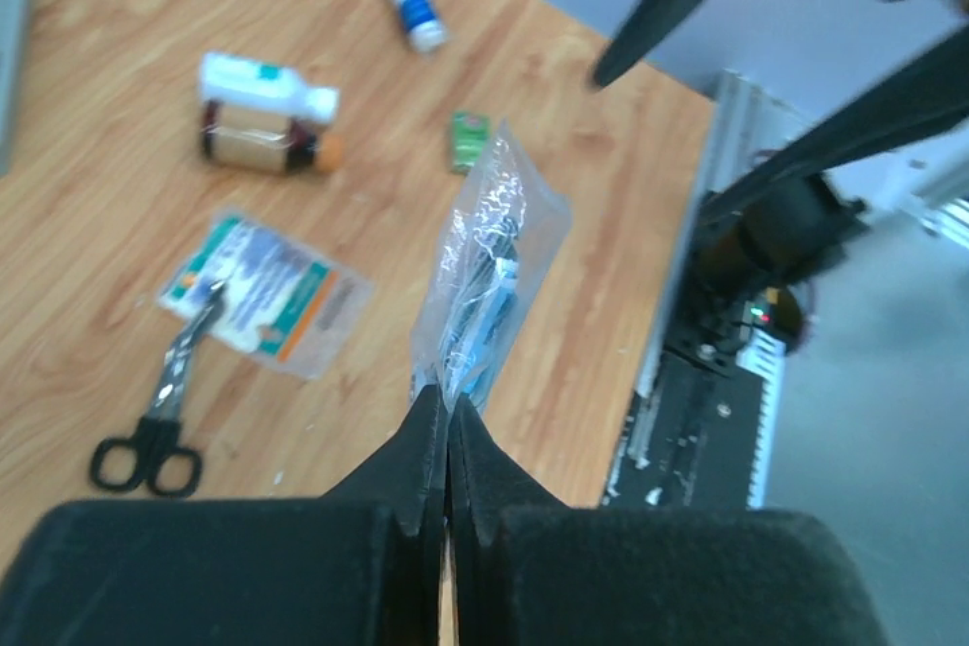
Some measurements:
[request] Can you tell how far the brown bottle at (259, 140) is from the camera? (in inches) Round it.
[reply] 17 inches.
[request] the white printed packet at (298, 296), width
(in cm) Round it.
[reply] 12 centimetres.
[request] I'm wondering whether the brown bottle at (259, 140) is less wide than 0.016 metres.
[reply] No.
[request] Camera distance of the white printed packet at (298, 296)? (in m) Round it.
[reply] 0.42 metres.
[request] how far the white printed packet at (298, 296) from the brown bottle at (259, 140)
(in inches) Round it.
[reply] 5 inches.
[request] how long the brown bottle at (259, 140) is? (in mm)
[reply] 99 millimetres.
